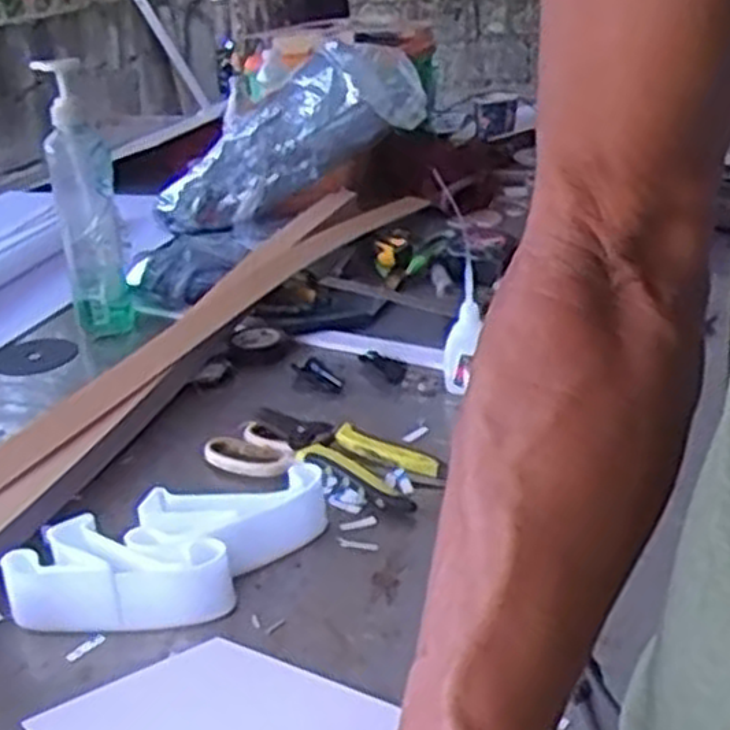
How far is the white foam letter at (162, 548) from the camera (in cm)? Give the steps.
Opposite edges: (3, 584), (328, 524)
Physical size ≈ 21.0 cm
Size in pixels = √((328 − 3)² + (584 − 524)²) = 330 px
Focal length ≈ 960 px
Distance from the camera = focal length × physical size ÷ size in pixels = 960 × 21.0 ÷ 330 = 61.1 cm
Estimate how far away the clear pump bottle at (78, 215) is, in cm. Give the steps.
Opposite edges: (59, 59), (113, 337)
Physical size ≈ 29.3 cm
Size in pixels = √((113 − 59)² + (337 − 59)²) = 283 px
Distance from the camera = focal length × physical size ÷ size in pixels = 960 × 29.3 ÷ 283 = 99.4 cm
